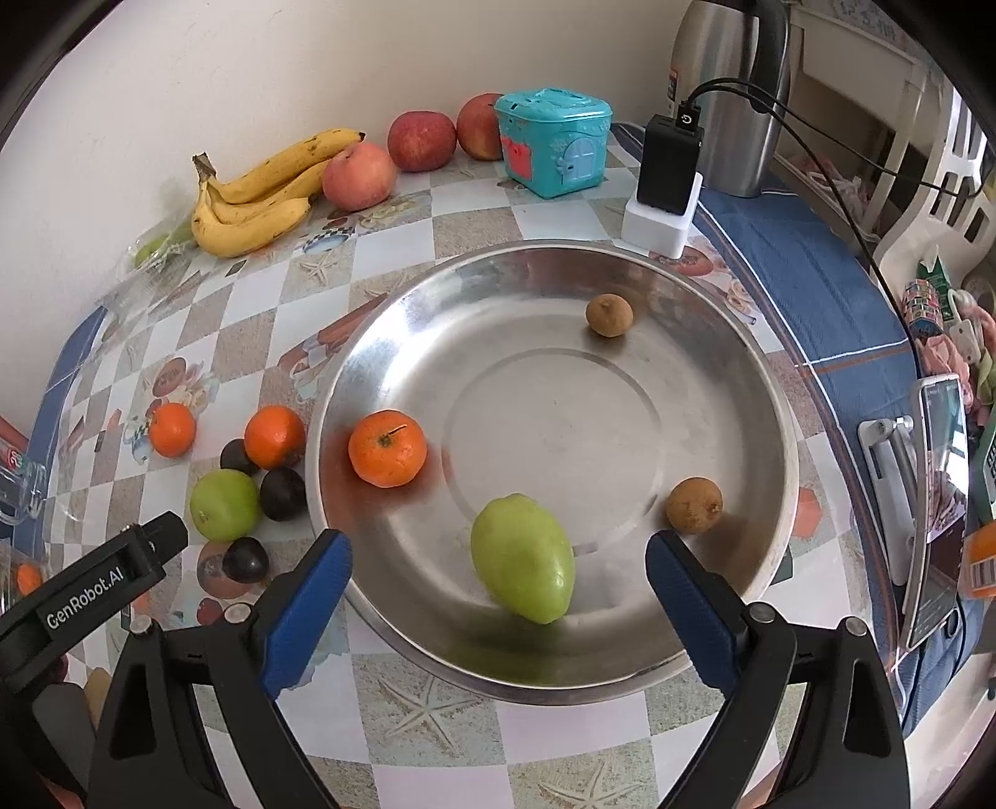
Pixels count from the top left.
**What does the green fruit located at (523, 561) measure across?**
approx. 3.8 cm

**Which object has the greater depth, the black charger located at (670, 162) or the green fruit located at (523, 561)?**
the black charger

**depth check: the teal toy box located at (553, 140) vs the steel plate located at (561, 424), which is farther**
the teal toy box

